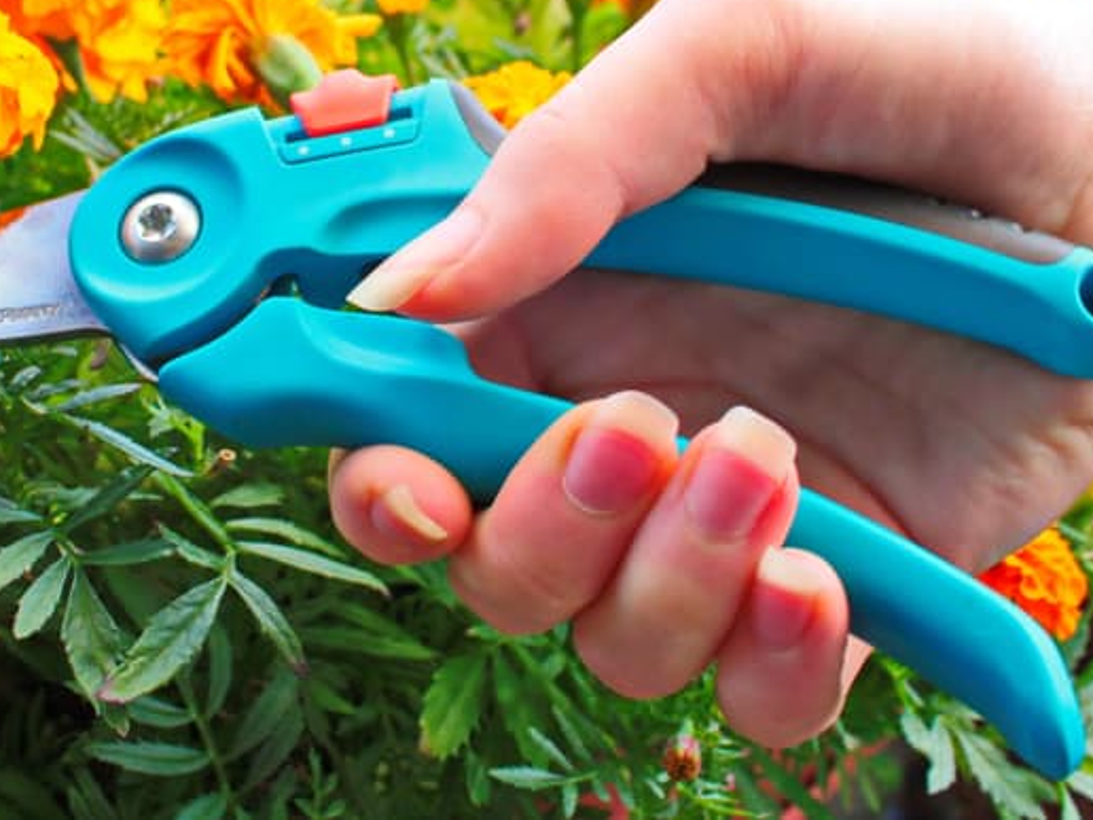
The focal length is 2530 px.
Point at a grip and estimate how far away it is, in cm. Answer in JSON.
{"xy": [488, 437], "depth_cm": 34.7}
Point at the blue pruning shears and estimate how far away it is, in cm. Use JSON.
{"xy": [329, 369], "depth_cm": 34.8}
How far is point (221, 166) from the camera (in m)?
0.374
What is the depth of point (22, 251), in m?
0.372
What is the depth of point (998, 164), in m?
0.393
